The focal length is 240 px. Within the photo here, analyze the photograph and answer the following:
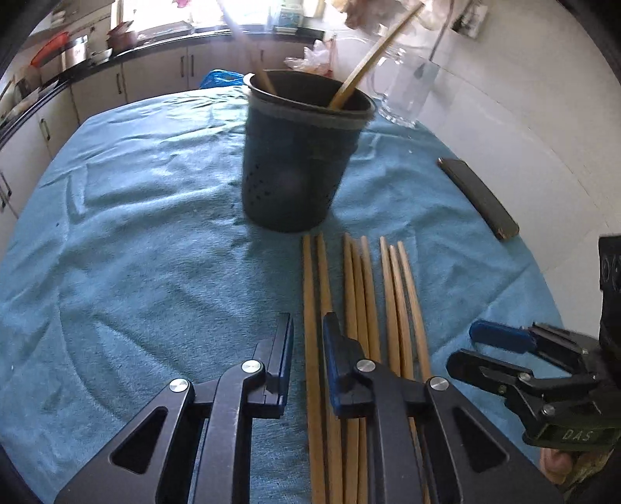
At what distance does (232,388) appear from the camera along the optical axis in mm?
66

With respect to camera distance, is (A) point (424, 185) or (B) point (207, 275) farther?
(A) point (424, 185)

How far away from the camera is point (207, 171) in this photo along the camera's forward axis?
0.663 feet

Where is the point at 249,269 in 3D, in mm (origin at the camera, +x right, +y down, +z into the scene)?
(-39, 7, 155)

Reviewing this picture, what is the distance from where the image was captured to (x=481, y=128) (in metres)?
0.381

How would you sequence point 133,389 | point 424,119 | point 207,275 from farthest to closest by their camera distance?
point 424,119
point 207,275
point 133,389

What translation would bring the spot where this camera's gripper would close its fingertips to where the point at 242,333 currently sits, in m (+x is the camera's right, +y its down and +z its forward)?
(-0.038, 0.009, 0.000)

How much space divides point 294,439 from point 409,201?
23.8cm

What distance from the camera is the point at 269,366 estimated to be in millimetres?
81

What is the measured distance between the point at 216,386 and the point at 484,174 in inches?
23.99

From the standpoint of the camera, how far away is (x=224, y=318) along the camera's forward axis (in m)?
0.134

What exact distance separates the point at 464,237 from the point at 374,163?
135 millimetres

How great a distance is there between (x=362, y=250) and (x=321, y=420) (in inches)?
4.86

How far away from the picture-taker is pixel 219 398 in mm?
61

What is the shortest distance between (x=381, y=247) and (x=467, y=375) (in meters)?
0.118

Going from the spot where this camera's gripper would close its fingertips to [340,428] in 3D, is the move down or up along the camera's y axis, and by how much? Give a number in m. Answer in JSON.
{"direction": "down", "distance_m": 0.060}

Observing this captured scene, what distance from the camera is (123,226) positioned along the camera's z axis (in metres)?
0.150

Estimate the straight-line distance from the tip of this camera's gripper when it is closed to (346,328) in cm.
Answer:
2.8

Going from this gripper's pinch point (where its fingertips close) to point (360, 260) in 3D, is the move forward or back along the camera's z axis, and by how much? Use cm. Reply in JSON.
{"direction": "forward", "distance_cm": 4.4}

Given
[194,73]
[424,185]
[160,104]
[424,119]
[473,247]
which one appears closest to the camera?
[473,247]

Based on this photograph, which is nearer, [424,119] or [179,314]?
[179,314]

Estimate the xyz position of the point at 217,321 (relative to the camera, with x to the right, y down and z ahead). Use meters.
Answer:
(-0.055, 0.037, 0.131)

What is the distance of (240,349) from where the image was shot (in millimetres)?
125

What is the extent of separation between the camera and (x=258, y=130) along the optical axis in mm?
116

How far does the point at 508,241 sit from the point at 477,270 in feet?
0.410

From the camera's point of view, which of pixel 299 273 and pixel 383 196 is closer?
pixel 299 273

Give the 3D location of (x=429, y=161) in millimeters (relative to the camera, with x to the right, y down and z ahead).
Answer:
(184, -147, 309)
